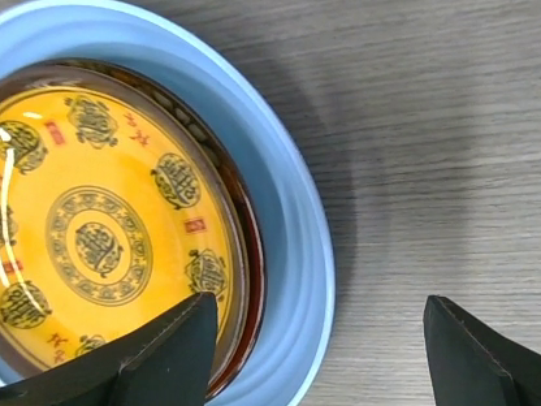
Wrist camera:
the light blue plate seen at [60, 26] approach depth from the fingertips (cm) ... 10.2
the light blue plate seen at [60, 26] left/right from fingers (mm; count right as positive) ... -98
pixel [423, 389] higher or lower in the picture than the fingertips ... lower
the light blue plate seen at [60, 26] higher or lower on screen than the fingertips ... higher
